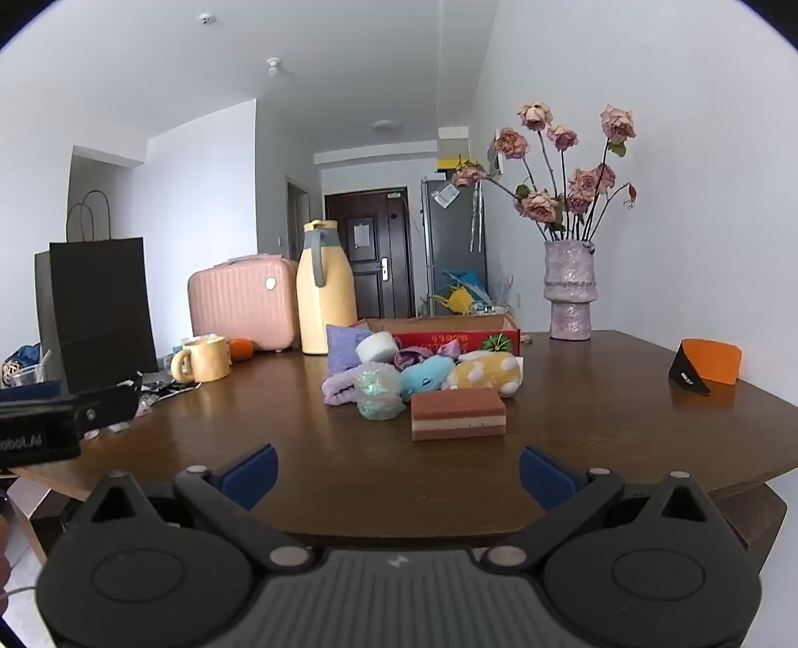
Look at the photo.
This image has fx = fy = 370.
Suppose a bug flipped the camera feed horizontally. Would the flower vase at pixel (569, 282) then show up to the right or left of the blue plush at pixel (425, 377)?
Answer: Left.
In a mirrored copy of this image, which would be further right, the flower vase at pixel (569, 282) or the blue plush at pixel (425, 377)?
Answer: The blue plush.
